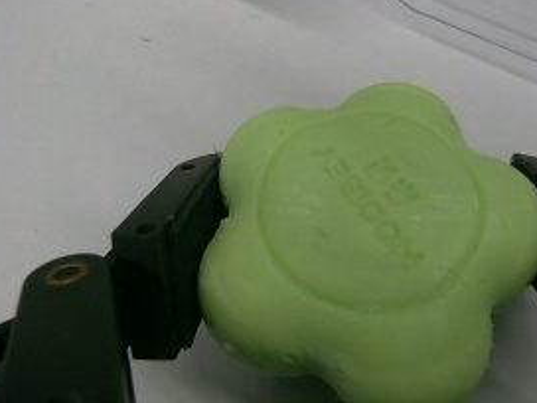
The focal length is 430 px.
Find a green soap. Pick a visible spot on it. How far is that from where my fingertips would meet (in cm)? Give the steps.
Where the fingertips would meet: at (362, 190), depth ≈ 11.2 cm
Green soap: at (380, 240), depth ≈ 6.6 cm
Forward = object depth - fingertip depth = 6.6 - 11.2 = -4.6 cm
Right of the fingertips ≈ -0.1 cm
Down from the fingertips ≈ 0.5 cm
Total distance = √(forward² + right² + down²) = √((-4.6)² + (-0.1)² + 0.5²) = 4.6 cm
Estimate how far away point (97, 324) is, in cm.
5.4
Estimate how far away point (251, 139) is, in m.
0.079
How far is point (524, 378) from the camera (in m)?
0.099
